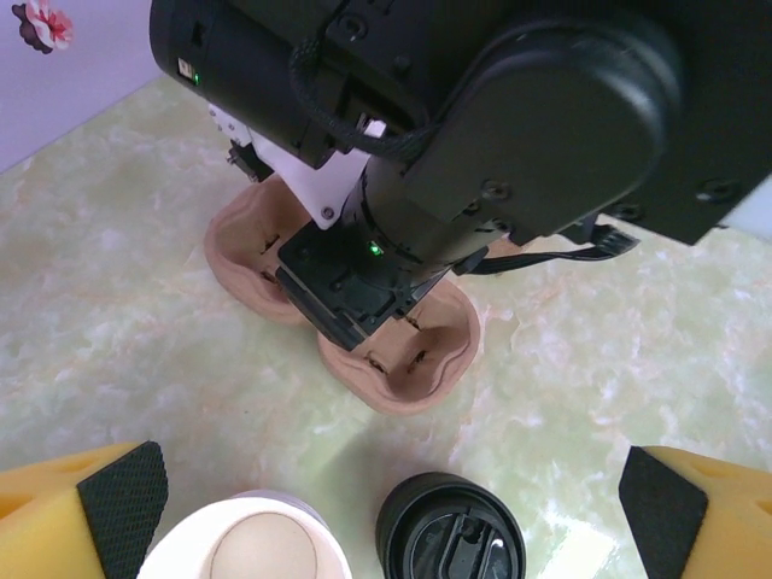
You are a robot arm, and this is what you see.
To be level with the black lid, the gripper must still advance 108 mm.
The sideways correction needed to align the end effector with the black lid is 31 mm right.
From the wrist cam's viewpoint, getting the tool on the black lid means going down.
